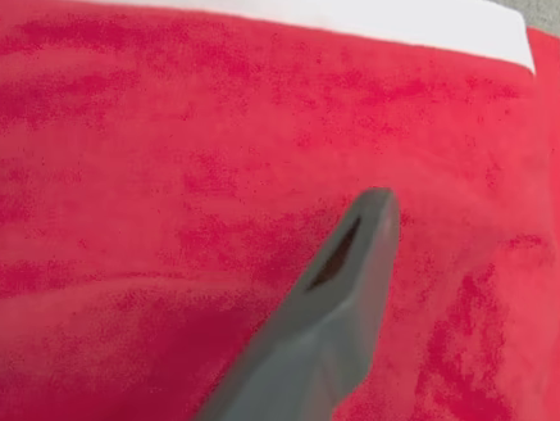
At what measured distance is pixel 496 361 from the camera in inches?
6.64

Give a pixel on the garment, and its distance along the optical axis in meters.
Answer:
(62, 247), 0.147 meters

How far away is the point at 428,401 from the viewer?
0.166m

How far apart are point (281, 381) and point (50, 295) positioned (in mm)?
73

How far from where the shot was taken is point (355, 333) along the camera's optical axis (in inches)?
3.58

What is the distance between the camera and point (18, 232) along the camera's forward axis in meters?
0.145

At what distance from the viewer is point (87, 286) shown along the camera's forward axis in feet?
0.463

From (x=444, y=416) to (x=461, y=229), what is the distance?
50 mm

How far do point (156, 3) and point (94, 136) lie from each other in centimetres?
3.3

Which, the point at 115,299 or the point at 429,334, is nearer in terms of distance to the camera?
the point at 115,299

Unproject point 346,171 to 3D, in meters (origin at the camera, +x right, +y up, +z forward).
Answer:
(0.017, 0.010, 0.169)

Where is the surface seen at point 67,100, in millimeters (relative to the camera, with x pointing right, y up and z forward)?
(-43, 23, 151)

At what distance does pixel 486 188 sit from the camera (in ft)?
0.588

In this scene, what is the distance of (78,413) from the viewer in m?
0.140

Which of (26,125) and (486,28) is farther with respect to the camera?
(486,28)

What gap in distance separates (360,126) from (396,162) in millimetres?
14

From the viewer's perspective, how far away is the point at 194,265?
15.2 centimetres
